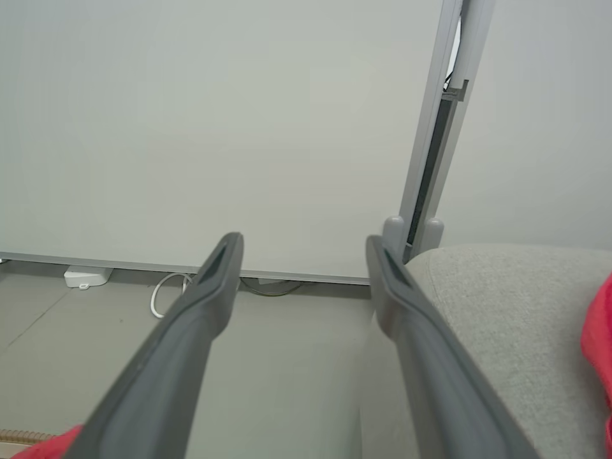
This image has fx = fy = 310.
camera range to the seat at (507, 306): 25 centimetres
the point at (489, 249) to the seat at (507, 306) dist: 11 centimetres
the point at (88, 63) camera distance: 52 centimetres
